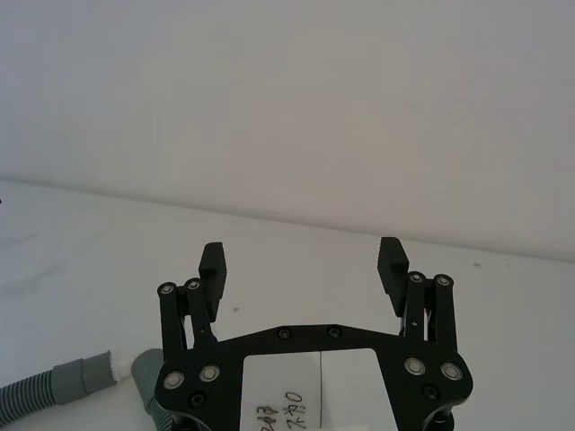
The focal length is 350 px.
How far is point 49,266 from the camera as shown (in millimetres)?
347

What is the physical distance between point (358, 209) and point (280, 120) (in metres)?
0.138

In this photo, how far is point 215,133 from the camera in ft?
1.328

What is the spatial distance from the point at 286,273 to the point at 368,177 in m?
0.142

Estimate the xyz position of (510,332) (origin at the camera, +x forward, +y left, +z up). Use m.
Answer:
(0.310, -0.197, -0.104)

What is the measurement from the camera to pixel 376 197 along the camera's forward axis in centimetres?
40.7

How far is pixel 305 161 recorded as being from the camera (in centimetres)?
40.1

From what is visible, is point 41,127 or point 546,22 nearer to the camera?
point 546,22

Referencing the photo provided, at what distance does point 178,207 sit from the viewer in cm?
44.9

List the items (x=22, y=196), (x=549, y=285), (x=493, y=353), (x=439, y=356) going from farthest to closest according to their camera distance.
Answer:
(x=22, y=196), (x=549, y=285), (x=493, y=353), (x=439, y=356)

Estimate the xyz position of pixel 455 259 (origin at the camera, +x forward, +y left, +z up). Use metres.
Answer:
(0.389, -0.185, -0.049)

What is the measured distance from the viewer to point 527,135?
337 millimetres

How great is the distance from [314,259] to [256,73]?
202 millimetres

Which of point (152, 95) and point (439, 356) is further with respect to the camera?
point (152, 95)

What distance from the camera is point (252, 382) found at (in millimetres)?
100

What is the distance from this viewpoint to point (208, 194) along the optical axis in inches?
17.89

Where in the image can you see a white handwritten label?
[314,385]

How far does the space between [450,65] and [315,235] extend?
22.0cm
